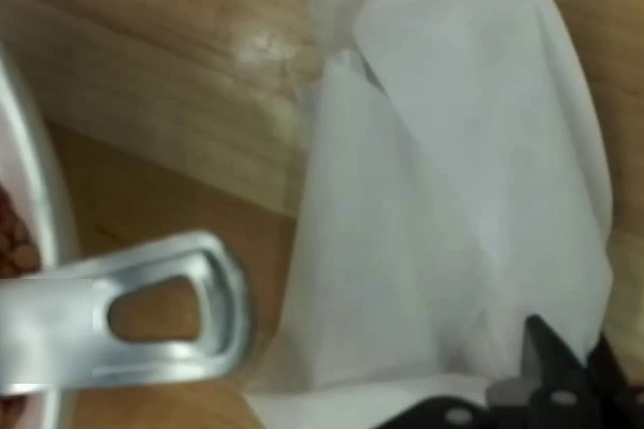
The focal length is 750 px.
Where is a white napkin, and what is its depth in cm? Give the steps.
Pixel: (453, 233)
Endpoints: (306, 184), (610, 219)
Apparent span = √((610 - 306)² + (219 - 184)²) = 306 px
True span ≈ 7.0 cm
Distance = focal length × true span / apparent span = 750 × 7.0 / 306 = 17.2 cm
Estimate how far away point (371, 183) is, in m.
0.175
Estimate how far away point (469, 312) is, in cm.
17.5
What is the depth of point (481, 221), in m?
0.170
